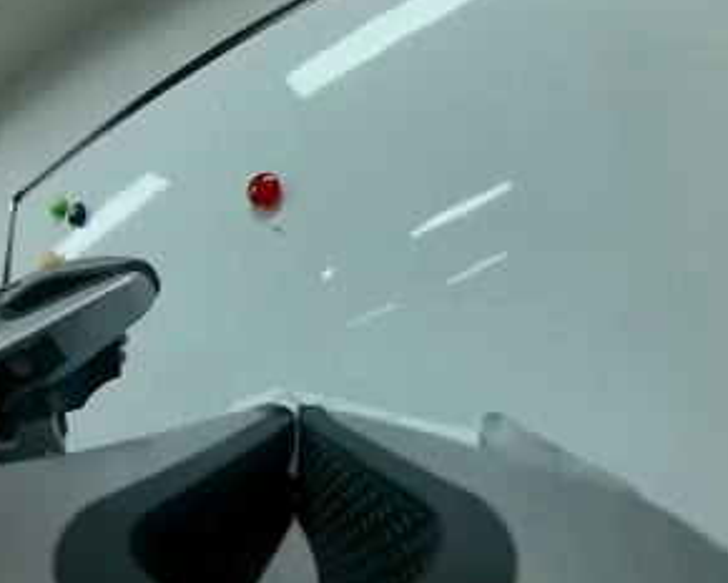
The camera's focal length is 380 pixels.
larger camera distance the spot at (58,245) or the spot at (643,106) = the spot at (58,245)
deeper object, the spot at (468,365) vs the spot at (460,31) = the spot at (460,31)
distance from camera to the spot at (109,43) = 111.9 cm
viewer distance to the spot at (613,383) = 21.7 cm
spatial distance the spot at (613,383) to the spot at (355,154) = 23.9 cm
